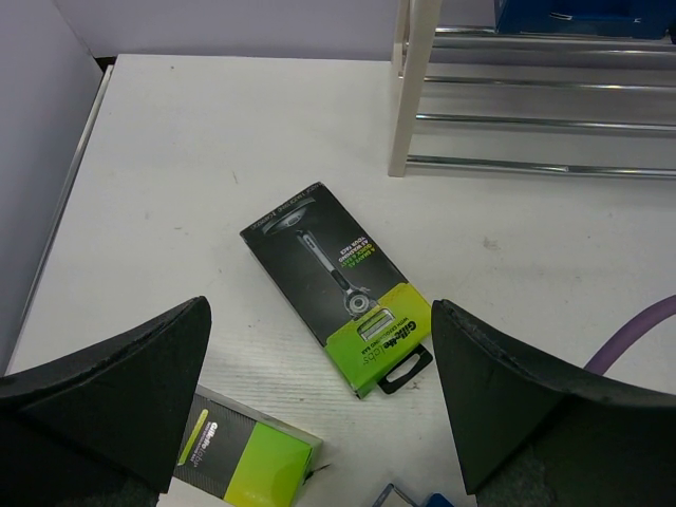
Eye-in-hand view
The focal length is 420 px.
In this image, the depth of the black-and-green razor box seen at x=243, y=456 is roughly 28.4 centimeters.
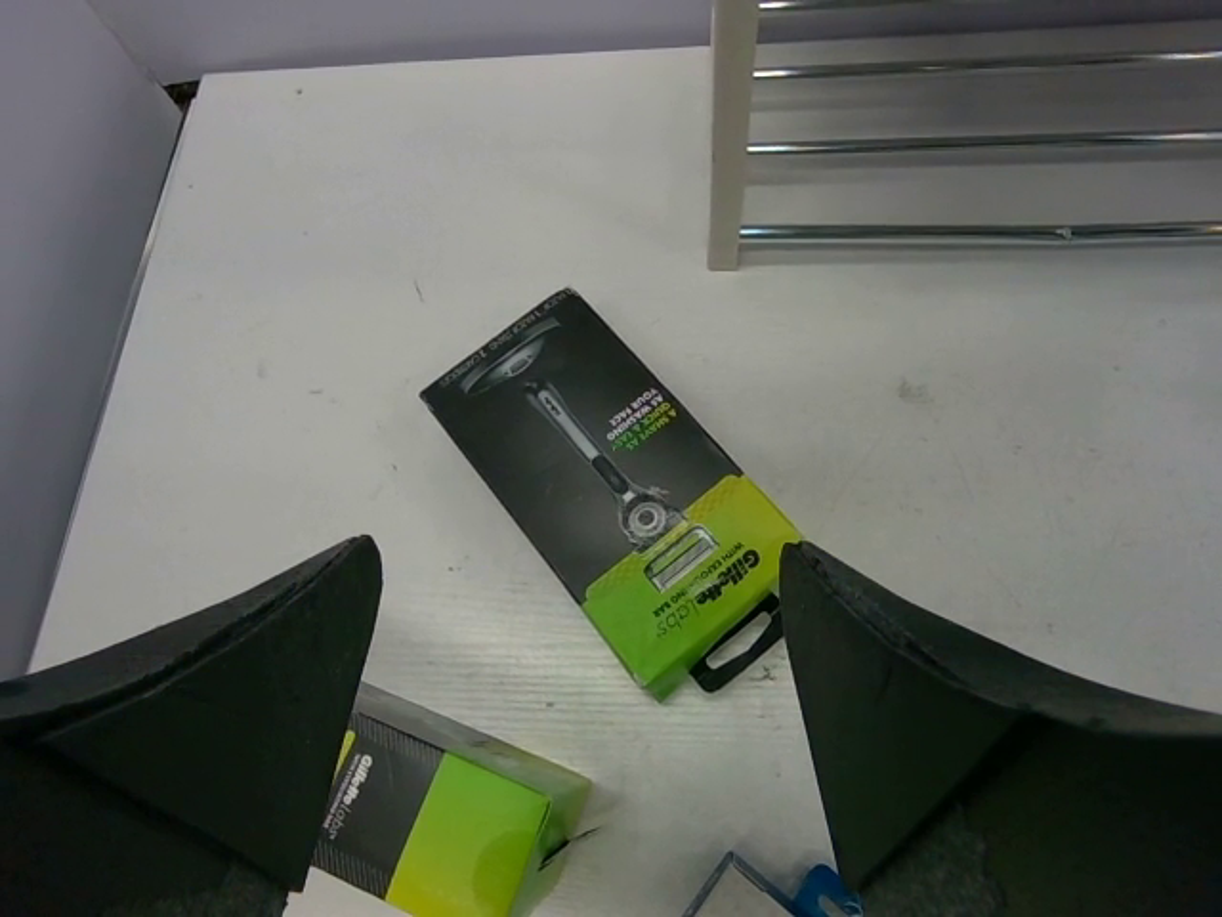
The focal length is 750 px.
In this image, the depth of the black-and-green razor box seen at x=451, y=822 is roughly 26.8 centimeters.
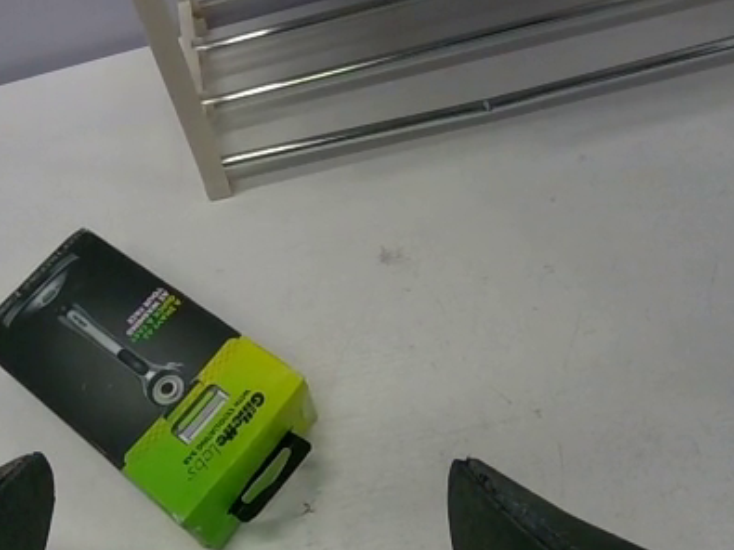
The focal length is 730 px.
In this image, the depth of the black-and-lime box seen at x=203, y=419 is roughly 37.7 centimeters.
